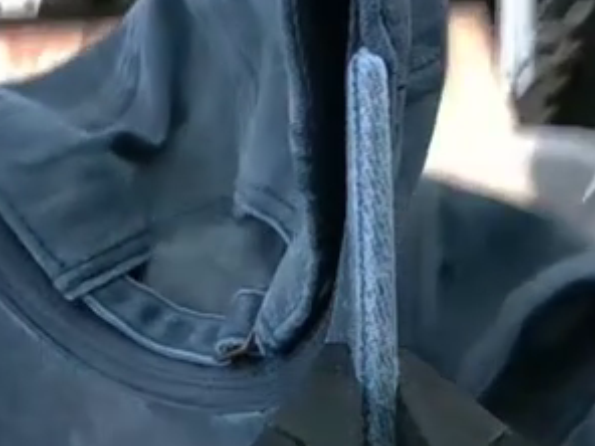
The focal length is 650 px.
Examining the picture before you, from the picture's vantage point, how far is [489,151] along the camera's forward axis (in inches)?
20.63

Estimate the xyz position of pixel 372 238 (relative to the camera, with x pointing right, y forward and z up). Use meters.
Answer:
(0.011, 0.095, -0.002)

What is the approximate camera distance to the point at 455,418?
0.076m

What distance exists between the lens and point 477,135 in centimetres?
53.5

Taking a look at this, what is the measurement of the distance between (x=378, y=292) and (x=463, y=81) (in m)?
0.516

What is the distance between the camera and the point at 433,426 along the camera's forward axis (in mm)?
75

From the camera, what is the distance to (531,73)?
0.558 m

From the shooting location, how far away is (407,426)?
7.9 cm

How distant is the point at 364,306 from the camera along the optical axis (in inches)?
3.65

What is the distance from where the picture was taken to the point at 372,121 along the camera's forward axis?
98 millimetres

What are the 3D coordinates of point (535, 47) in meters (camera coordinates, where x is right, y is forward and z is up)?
(0.202, 0.554, 0.149)

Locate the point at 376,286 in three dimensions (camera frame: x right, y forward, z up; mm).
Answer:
(11, 93, -9)

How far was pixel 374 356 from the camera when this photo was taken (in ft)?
0.296
